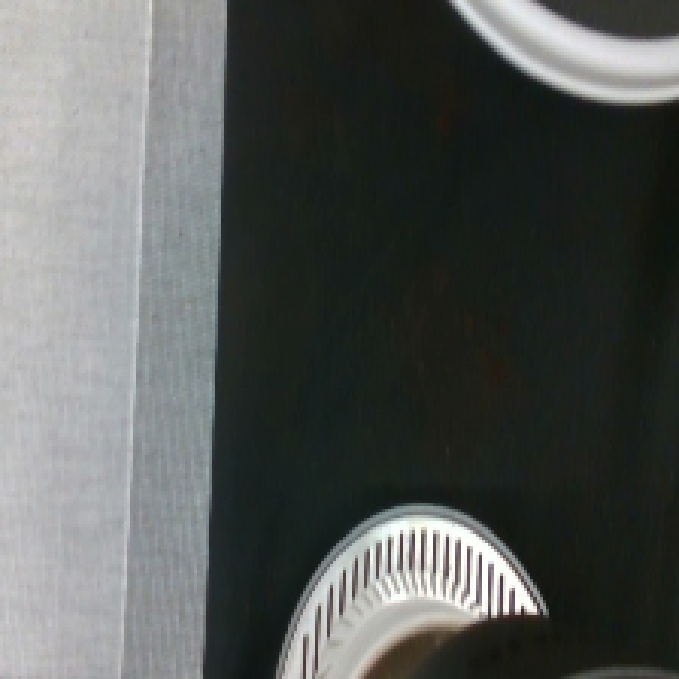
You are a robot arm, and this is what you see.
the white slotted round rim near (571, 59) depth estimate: 403 mm
